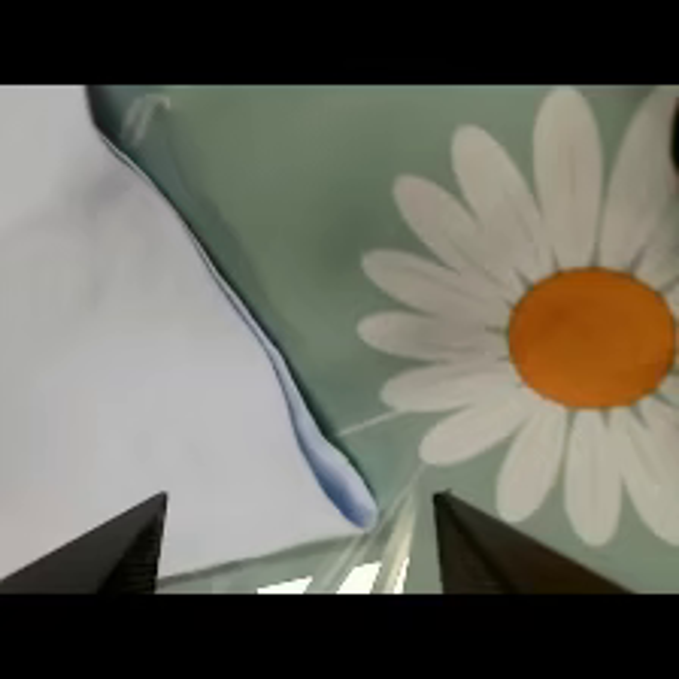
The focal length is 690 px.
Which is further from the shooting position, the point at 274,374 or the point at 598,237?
the point at 274,374

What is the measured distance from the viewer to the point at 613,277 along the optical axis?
17.0 centimetres

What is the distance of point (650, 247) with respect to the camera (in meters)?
0.16

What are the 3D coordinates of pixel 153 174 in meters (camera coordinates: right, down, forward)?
(-0.045, -0.065, 0.221)

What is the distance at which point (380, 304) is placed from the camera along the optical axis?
20.4 cm

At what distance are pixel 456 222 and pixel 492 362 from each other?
41 mm

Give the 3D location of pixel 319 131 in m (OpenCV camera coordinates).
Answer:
(0.007, -0.067, 0.188)

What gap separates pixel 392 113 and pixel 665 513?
0.432 ft

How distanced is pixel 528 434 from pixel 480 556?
0.05m

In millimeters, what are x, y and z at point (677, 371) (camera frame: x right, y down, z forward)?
(95, -1, 173)

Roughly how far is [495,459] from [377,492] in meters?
0.04

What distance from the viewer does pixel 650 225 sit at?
0.529 ft

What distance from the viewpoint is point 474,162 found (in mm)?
173

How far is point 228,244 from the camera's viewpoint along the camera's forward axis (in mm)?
219

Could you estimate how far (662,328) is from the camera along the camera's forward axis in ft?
0.56

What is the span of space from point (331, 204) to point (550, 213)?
0.195 feet

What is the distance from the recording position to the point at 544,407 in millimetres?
194

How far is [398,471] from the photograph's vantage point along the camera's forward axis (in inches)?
9.00

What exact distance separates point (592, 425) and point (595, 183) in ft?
0.22

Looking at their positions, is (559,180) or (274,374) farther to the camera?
(274,374)
